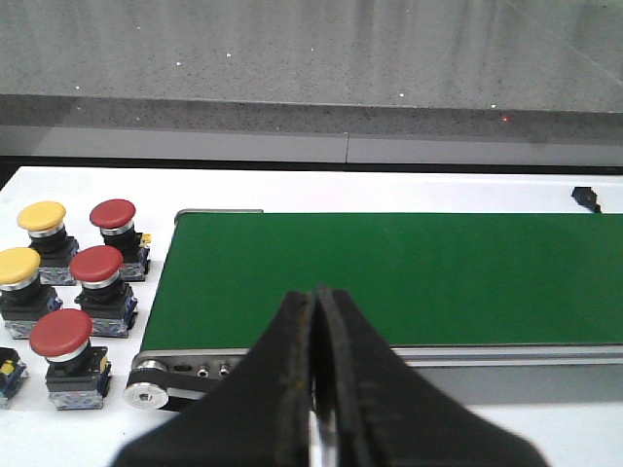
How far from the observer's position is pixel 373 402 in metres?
0.068

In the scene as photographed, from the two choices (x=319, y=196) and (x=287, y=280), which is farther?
(x=319, y=196)

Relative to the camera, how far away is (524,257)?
1.323ft

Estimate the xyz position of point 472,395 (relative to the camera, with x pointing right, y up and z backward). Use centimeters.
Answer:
(12.4, -14.2, -37.3)

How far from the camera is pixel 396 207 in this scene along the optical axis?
56.9 cm

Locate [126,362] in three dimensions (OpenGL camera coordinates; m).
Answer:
(-0.150, -0.121, -0.388)

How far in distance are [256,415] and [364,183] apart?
552 mm

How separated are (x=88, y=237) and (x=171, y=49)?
0.321m

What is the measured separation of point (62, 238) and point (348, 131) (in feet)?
1.102

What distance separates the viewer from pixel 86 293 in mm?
392

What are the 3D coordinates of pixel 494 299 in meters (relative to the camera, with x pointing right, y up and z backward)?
(0.138, -0.066, -0.363)

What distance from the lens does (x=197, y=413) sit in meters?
0.065

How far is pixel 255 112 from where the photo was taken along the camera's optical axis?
1.870 feet

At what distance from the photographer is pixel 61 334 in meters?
0.318

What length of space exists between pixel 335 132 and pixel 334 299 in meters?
0.497

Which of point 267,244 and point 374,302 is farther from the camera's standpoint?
point 267,244

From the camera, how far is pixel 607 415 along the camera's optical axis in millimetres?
363

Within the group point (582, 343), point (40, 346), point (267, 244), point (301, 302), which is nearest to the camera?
point (301, 302)

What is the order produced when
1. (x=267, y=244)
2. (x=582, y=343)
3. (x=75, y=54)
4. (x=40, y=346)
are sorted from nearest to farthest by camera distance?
(x=40, y=346) < (x=582, y=343) < (x=267, y=244) < (x=75, y=54)

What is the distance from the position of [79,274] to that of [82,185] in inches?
9.93

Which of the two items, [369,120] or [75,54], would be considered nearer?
[369,120]

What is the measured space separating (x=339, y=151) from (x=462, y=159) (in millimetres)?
164

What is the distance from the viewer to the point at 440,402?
6.9 cm
